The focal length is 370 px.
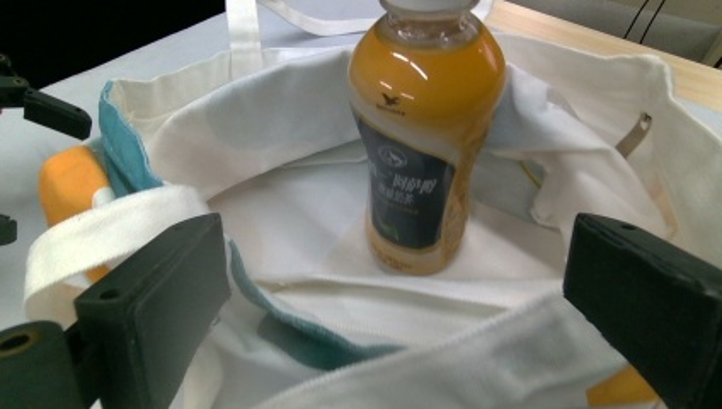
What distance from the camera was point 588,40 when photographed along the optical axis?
1.285 ft

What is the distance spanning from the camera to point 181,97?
0.243 meters

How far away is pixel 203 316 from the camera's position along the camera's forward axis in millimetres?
78

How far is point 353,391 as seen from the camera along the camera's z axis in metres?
0.110

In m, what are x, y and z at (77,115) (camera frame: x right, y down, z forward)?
(-0.197, -0.062, 0.256)

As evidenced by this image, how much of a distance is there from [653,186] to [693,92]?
24.3cm

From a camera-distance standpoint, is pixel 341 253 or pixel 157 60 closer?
pixel 341 253

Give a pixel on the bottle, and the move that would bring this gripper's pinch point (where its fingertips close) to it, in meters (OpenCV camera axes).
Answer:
(426, 145), offset (0.015, -0.027, 0.021)

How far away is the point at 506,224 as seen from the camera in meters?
0.235

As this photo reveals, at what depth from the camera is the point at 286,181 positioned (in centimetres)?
27.2

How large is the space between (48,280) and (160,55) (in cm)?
33.5

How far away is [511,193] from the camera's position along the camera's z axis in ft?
0.797

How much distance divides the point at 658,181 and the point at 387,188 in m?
0.121

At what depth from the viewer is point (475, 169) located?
25.5 cm

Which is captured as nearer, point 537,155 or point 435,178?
point 435,178

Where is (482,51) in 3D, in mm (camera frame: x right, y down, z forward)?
(40, -50, 121)

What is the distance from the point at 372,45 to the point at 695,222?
0.128m
